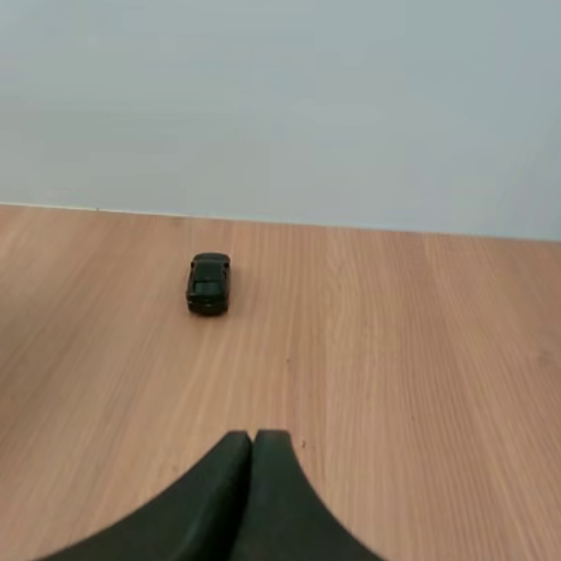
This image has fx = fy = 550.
[INFO] the small glossy black toy car grasp width: 0.027 metres
[INFO] depth of the small glossy black toy car: 0.376 metres
